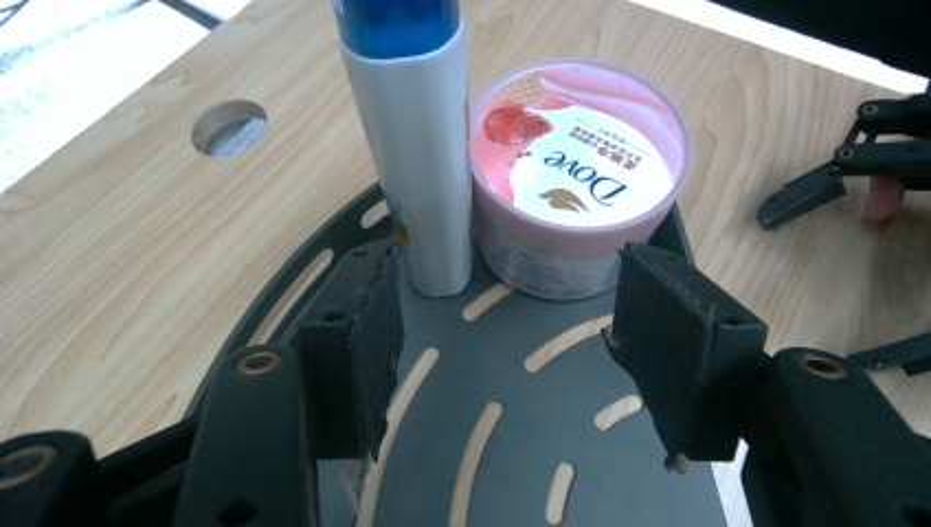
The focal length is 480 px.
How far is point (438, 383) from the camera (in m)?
0.228
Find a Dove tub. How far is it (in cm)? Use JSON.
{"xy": [580, 146], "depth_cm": 20.0}
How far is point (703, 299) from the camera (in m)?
0.081
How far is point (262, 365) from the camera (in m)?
0.071
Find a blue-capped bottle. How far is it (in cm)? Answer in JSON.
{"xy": [402, 38], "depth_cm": 11.4}
